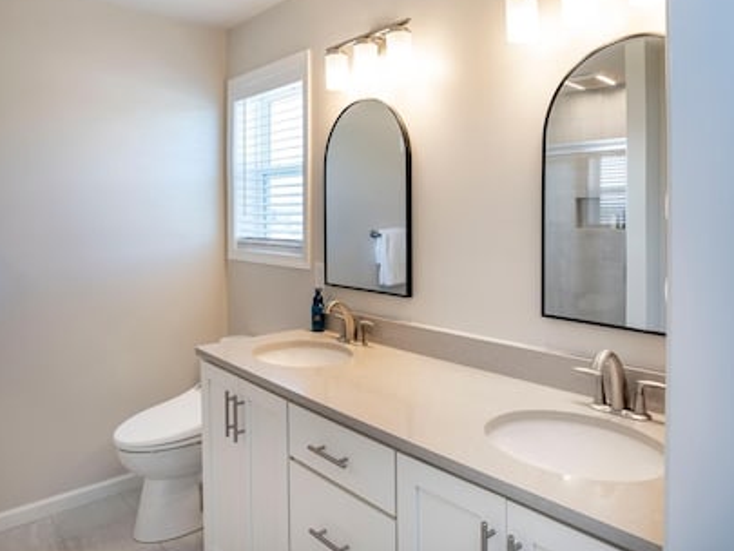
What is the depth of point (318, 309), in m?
2.34
